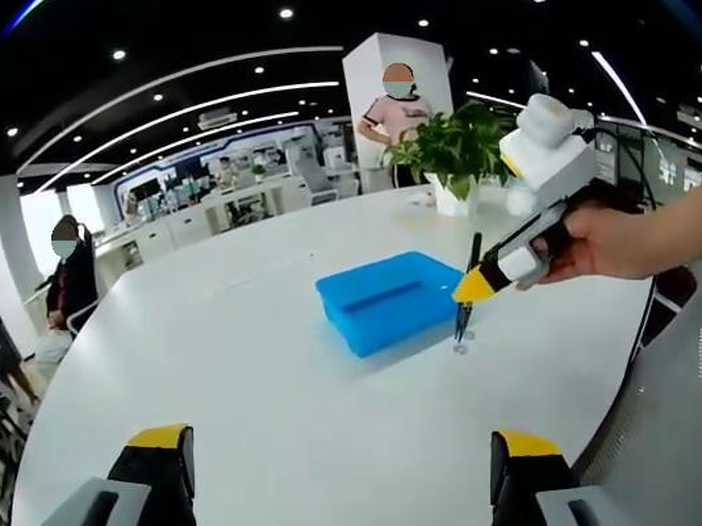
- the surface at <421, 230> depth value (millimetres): 685
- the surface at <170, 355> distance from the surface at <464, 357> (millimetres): 415
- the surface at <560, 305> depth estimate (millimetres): 323
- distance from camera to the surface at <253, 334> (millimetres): 374
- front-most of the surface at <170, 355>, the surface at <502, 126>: surface at <170, 355>
